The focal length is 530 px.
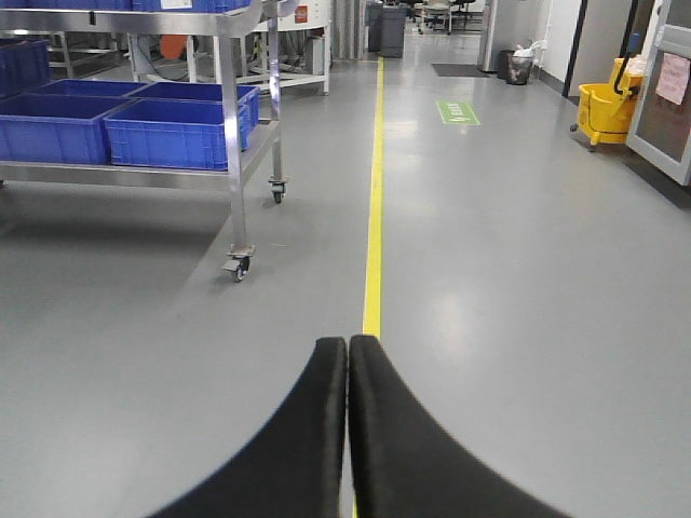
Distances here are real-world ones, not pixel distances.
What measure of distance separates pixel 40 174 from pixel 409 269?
53.31 inches

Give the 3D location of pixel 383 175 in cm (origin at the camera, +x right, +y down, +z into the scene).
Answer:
(21.9, -37.0, 301.7)

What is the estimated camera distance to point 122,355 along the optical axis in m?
1.581

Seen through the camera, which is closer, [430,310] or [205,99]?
[430,310]

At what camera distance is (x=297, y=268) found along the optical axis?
2062mm

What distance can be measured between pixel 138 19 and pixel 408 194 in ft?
5.098

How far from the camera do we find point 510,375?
155.4 centimetres

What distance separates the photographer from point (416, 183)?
2.912 metres

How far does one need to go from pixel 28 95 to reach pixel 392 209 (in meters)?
1.600

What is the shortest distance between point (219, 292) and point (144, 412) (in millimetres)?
574

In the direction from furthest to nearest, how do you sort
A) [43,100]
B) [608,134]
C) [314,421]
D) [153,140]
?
[608,134]
[43,100]
[153,140]
[314,421]

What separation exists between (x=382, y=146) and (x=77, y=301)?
2207 millimetres

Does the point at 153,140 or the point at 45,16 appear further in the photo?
the point at 153,140

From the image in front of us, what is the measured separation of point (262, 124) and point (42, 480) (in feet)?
5.385

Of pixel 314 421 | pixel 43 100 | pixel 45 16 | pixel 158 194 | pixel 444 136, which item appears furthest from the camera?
pixel 444 136

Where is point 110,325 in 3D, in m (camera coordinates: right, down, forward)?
(-0.744, 0.270, 1.711)

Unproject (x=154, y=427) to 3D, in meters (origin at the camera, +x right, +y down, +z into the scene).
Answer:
(-0.473, 0.467, 1.342)

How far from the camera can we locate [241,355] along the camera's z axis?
1.597 metres

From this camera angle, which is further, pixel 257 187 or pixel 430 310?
pixel 257 187

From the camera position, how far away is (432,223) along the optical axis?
8.052 ft

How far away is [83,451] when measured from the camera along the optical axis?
50.03 inches

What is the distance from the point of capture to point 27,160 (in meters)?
1.885

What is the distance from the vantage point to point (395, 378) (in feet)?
0.311
